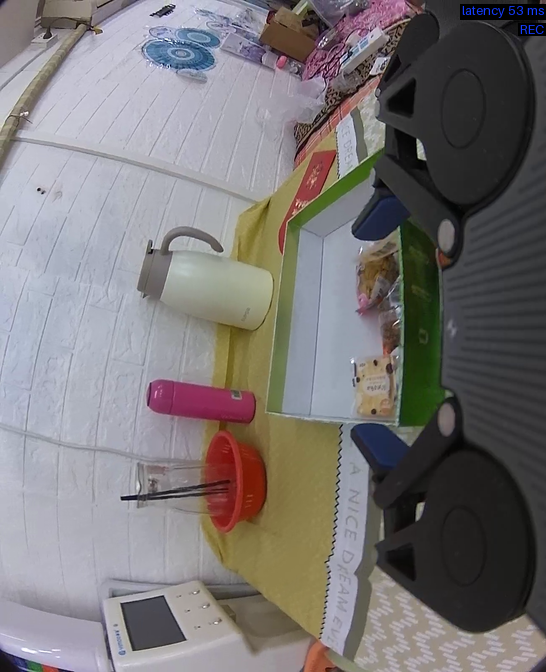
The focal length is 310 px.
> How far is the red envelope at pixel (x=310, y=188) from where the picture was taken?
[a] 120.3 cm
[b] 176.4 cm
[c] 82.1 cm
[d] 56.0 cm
d
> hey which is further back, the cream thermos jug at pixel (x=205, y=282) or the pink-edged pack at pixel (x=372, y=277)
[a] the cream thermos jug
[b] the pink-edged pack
a
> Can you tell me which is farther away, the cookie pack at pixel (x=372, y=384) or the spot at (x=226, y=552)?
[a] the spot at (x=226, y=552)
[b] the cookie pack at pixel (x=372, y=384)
a
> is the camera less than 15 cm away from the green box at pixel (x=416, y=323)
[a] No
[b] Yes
a
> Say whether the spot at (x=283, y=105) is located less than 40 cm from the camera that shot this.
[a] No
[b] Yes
a
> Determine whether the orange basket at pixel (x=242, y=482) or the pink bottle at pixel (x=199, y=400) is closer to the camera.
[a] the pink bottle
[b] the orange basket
b
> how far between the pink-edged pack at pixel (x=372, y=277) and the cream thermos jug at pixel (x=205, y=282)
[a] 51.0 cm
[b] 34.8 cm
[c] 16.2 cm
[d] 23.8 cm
b
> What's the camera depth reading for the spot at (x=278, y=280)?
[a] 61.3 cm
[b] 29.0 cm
a
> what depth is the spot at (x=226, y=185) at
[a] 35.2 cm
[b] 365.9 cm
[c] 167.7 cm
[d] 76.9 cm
d
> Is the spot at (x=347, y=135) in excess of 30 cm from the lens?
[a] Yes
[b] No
a
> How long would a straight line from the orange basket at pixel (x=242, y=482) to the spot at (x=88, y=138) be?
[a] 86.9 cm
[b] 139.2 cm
a
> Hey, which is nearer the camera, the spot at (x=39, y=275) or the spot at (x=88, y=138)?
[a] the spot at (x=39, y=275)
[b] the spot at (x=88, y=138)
a
